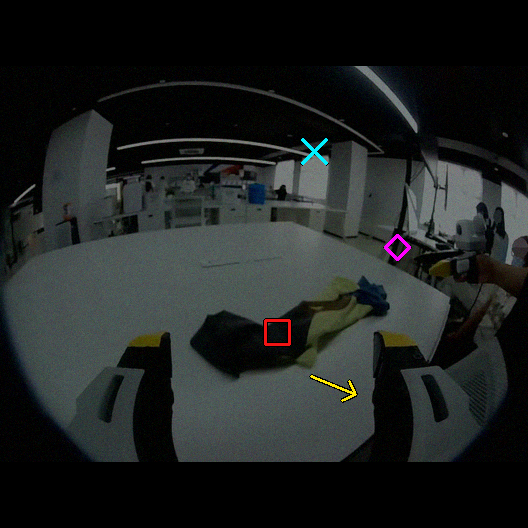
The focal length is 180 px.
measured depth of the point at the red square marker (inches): 10.7
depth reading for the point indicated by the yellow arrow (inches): 7.0
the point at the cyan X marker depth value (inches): 184.6
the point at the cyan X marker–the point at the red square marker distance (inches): 231.1
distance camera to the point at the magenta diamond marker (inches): 33.1
